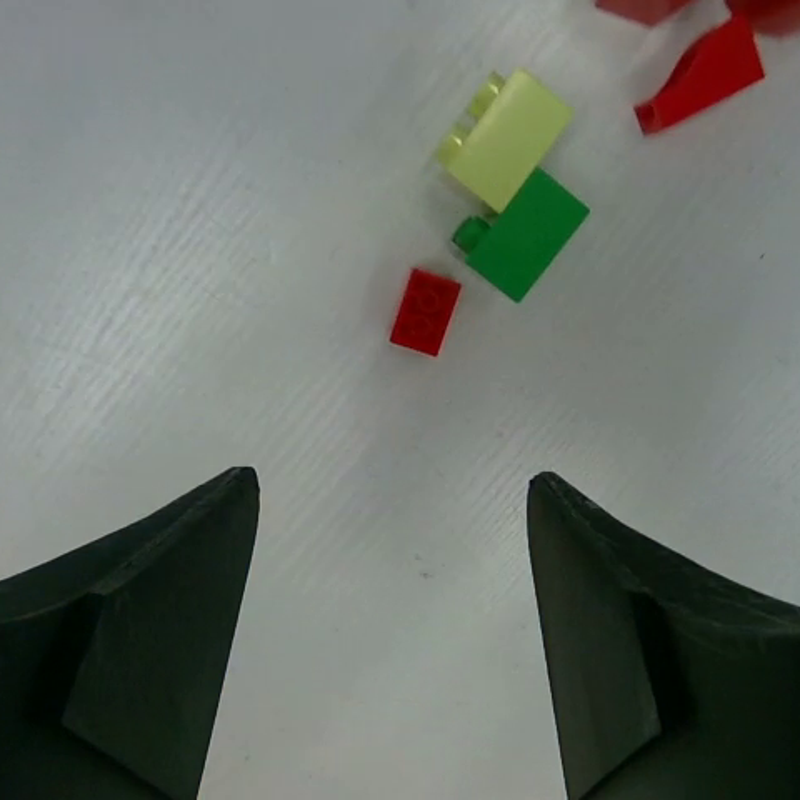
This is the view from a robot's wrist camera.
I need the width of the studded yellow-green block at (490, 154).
Best guess: 1.2 inches.

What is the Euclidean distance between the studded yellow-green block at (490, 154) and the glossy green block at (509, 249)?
roughly 1.0 inches

